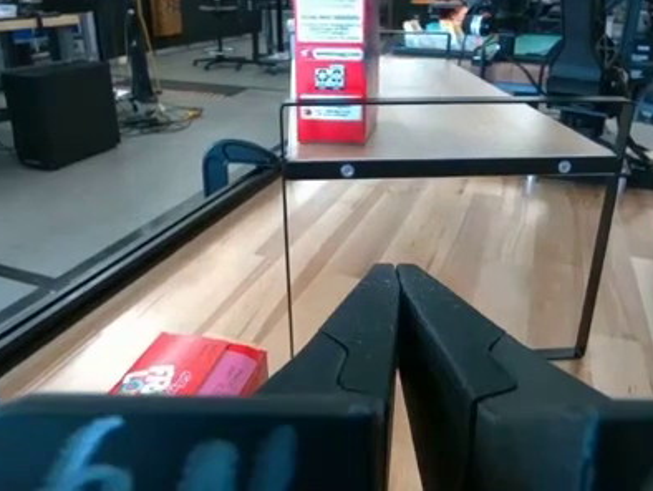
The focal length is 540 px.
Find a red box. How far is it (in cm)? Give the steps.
Position in the image: (191, 365)
Edge pixels: (135, 363), (266, 367)
Apparent size = √((266 − 135)² + (367 − 363)²) = 131 px
Real size ≈ 4.3 cm
Distance = focal length × real size / apparent size = 540 × 4.3 / 131 = 17.7 cm
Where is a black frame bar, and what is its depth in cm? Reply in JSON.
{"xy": [604, 166], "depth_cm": 31.6}
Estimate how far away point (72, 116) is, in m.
3.365
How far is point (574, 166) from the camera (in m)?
0.314
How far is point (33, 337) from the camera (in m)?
0.375
